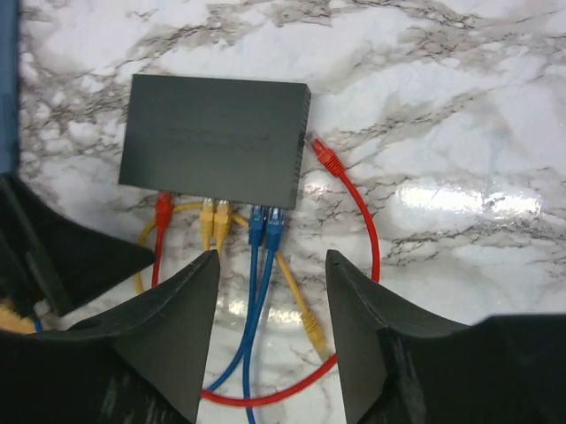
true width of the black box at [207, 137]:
97 mm
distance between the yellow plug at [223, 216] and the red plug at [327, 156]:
99 mm
